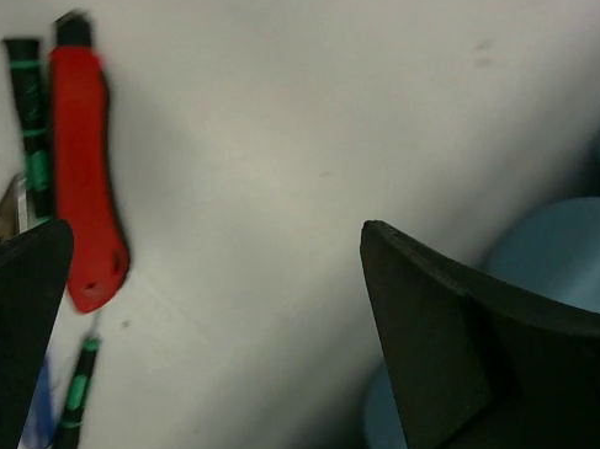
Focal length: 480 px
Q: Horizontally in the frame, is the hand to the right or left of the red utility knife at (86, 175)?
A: right
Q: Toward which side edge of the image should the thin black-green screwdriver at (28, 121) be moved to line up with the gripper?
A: right
